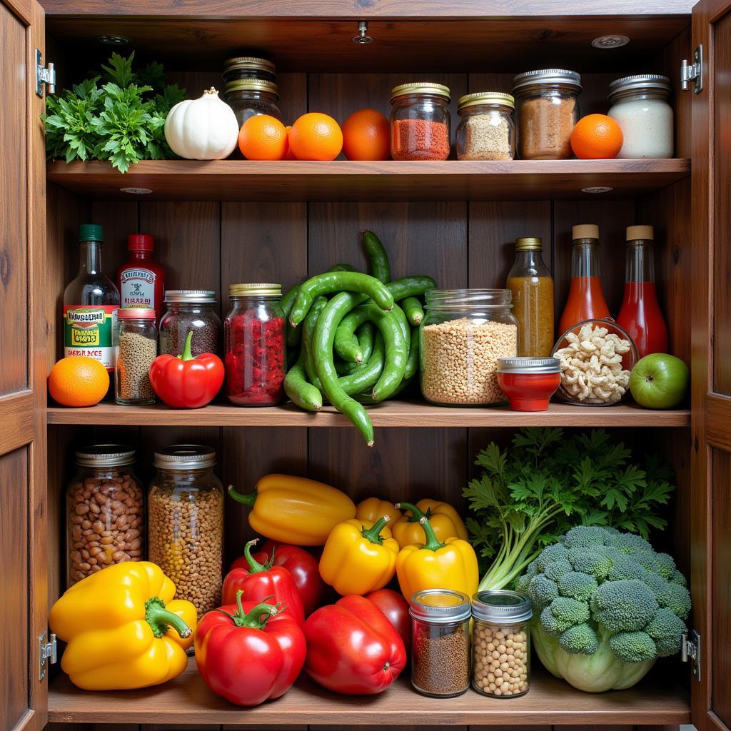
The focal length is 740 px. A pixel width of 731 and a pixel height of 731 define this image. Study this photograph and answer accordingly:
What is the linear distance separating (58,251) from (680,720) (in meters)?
1.32

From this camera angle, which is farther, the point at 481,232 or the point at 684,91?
the point at 481,232

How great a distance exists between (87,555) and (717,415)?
3.53 ft

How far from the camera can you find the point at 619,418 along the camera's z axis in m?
1.20

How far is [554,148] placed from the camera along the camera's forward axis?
1262mm

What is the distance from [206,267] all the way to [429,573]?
75 centimetres

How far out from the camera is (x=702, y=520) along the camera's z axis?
45.1 inches

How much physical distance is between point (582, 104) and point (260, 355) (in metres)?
0.83

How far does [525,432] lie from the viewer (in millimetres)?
1453

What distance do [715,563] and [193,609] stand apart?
2.78 feet

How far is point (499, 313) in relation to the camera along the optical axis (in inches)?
52.6

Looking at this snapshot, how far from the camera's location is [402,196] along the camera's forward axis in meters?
1.45

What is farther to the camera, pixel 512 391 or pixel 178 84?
pixel 178 84

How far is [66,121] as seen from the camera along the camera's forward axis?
117 centimetres

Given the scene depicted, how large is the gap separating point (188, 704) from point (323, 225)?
91 centimetres

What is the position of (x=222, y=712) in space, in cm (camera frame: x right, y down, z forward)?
(-22, 54, 116)

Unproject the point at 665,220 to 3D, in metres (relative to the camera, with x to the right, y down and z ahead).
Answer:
(0.55, -0.27, 1.37)

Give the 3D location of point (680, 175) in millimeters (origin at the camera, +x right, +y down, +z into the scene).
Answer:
(522, -314, 1229)

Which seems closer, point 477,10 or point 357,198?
point 477,10

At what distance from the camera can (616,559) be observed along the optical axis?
1205mm

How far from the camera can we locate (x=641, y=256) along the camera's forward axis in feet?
4.62
